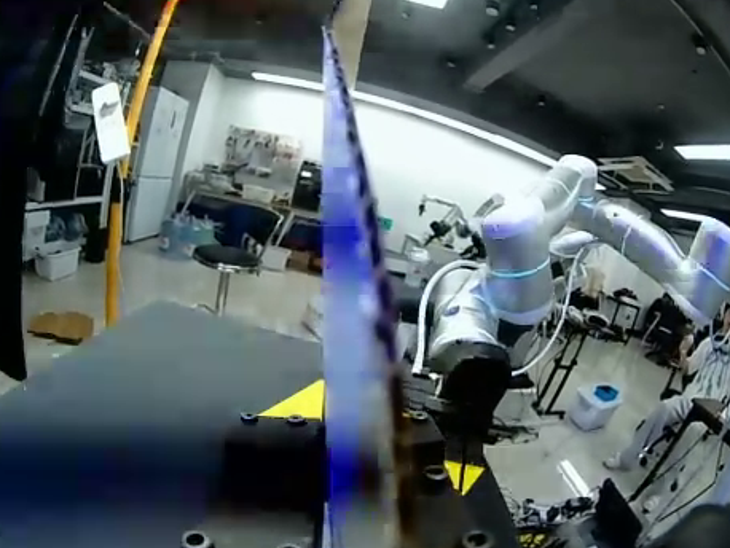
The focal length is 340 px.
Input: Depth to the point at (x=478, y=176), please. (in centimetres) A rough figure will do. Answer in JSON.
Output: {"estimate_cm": 479}
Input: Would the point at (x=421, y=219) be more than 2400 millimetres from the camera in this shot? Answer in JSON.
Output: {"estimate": true}
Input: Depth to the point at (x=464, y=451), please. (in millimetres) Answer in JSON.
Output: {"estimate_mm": 296}
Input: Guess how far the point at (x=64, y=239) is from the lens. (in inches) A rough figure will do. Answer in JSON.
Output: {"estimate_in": 82}
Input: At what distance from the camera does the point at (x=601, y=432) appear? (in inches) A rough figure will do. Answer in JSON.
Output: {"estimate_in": 75}
